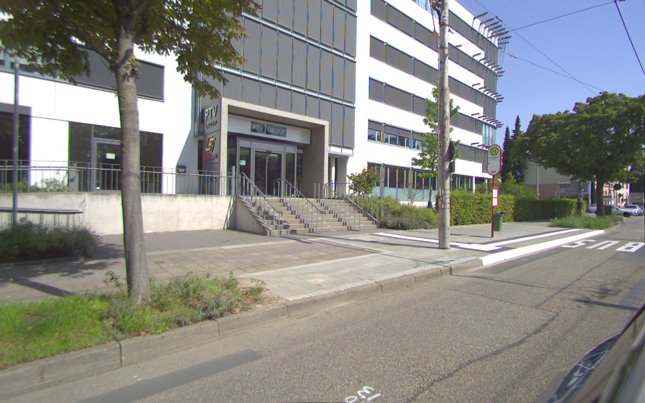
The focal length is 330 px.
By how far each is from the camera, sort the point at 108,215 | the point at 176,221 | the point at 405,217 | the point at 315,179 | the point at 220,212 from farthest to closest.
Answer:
the point at 315,179 → the point at 405,217 → the point at 220,212 → the point at 176,221 → the point at 108,215

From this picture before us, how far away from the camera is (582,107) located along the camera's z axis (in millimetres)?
24707

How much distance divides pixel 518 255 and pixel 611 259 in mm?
2186

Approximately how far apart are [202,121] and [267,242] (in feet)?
30.1

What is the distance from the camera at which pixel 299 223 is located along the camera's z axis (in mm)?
12955

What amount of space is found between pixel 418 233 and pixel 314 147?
8.69 m

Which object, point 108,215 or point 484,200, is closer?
point 108,215

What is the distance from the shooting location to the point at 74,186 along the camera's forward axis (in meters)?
13.3

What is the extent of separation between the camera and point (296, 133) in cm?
1887

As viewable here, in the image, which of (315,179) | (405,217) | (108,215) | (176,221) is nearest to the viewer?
(108,215)

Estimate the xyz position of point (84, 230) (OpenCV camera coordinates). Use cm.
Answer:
(-718, 97, 1024)

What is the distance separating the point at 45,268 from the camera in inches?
241

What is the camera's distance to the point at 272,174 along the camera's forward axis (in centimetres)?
2055

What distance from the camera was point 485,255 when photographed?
341 inches

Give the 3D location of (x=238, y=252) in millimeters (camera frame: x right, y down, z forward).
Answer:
(-1970, 1300, 8261)

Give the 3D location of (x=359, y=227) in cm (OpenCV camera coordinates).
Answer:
(183, 127, 1470)

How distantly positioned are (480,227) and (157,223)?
14411mm

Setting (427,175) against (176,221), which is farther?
(427,175)

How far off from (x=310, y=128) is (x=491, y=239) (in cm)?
1140

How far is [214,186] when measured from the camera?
12917mm

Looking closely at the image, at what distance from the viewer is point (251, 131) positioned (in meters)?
17.0

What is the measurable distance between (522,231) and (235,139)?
14.0 metres

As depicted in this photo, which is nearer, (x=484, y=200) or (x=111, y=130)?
(x=111, y=130)
